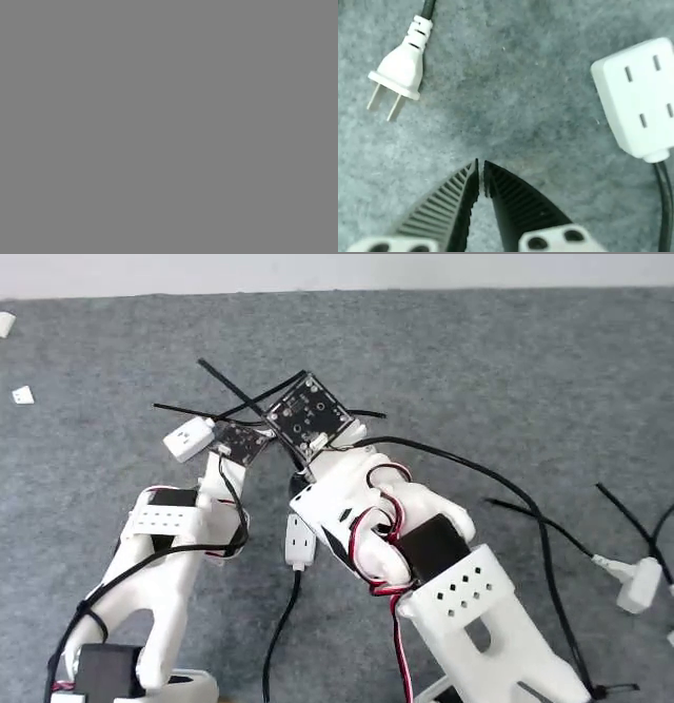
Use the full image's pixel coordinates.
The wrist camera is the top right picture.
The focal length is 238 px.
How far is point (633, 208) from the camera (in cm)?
12.5
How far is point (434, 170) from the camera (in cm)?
12.4
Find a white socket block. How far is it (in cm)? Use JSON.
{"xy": [640, 110], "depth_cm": 9.7}
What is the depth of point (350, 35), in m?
0.11
